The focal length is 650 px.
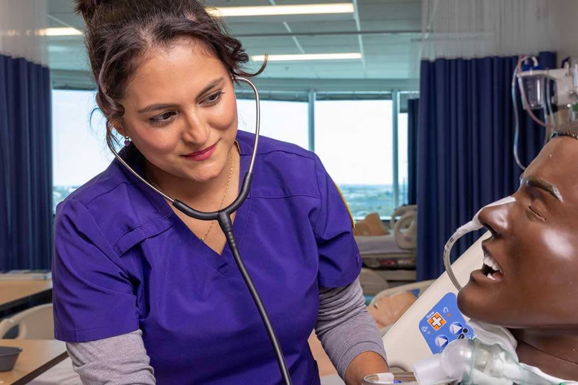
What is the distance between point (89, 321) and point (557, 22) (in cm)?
424

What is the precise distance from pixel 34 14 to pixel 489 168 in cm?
337

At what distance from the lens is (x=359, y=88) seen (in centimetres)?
945

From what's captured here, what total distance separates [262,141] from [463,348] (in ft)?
1.92

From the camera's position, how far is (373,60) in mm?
8023

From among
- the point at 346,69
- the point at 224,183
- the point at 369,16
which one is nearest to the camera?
the point at 224,183

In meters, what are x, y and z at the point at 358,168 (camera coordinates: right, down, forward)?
(1.02, -0.36, 9.56)

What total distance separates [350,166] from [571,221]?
29.4ft

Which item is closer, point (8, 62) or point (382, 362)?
point (382, 362)

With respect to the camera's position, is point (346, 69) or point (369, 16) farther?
point (346, 69)

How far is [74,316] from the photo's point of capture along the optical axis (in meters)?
0.94

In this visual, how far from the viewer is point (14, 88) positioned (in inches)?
176

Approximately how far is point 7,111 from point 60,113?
413cm

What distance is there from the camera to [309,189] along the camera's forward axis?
1.11 meters

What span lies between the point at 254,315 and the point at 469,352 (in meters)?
0.41

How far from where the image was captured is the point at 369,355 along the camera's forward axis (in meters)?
1.05

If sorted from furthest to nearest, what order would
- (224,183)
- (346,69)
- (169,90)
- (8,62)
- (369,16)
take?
(346,69) → (369,16) → (8,62) → (224,183) → (169,90)

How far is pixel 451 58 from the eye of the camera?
4.58m

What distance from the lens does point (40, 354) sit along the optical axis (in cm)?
161

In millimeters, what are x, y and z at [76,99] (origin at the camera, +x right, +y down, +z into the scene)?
(-2753, -1206, 8453)

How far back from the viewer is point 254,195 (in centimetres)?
110

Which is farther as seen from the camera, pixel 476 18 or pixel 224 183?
pixel 476 18

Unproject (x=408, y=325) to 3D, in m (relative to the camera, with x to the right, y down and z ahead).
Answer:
(0.24, 0.26, 1.28)
